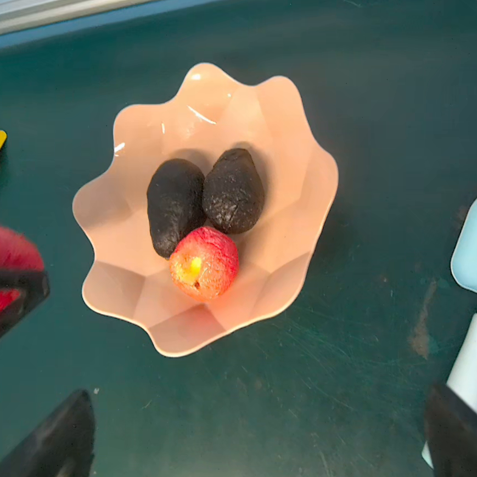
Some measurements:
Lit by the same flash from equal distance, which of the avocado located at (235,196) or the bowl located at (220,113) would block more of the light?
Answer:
The bowl.
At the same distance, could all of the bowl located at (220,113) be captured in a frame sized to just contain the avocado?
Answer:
No.
